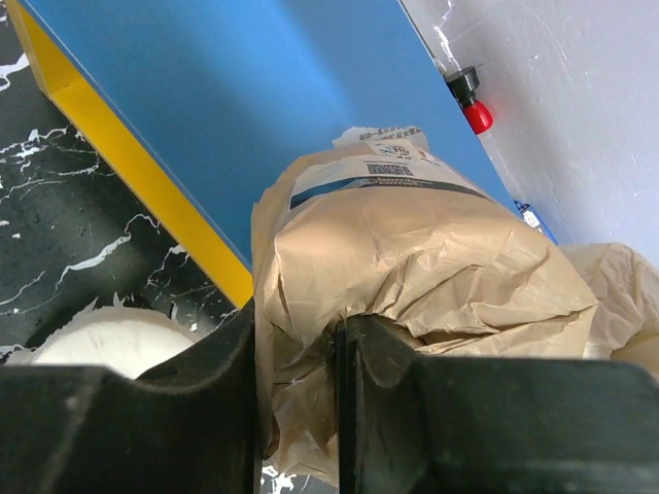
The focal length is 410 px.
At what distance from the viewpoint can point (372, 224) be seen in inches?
4.52

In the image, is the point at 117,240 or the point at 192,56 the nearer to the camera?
the point at 192,56

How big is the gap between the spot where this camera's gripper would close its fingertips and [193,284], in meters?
0.222

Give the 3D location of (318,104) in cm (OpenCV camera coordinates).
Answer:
(-0.7, -8.8, 24.4)

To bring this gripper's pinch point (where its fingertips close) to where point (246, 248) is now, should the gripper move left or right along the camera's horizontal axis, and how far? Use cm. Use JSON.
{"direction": "left", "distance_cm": 3.8}

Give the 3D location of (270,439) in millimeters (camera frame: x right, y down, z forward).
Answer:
(-17, 53, 113)

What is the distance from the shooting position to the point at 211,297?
1.147ft

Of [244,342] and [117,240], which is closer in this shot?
[244,342]

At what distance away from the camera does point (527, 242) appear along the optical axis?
0.399ft

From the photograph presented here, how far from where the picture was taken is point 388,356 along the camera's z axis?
0.272 feet

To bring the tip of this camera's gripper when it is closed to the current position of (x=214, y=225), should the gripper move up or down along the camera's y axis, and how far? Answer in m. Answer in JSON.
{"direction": "up", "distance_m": 0.030}

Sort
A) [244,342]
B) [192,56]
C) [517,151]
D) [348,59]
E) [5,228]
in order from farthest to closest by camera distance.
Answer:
[517,151]
[5,228]
[348,59]
[192,56]
[244,342]

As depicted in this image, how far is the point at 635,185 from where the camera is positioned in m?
0.451

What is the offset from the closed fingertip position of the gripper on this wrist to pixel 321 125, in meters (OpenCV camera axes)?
(0.003, -0.093, 0.095)

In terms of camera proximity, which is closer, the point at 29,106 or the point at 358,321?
the point at 358,321

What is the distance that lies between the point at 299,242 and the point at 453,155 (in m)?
0.222

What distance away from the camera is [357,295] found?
11.4cm

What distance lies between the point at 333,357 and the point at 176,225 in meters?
0.254

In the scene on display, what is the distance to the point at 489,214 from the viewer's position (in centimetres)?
12.3

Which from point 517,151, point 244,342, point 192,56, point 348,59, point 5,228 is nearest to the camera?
point 244,342

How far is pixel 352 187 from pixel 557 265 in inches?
2.63

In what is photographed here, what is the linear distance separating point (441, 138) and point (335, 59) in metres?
0.095

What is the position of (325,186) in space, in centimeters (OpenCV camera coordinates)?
(-0.1, -2.0, 12.7)

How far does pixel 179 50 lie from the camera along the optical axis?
0.206 meters

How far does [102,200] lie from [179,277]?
0.276ft

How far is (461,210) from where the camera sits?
0.122 m

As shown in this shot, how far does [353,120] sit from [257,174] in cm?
7.5
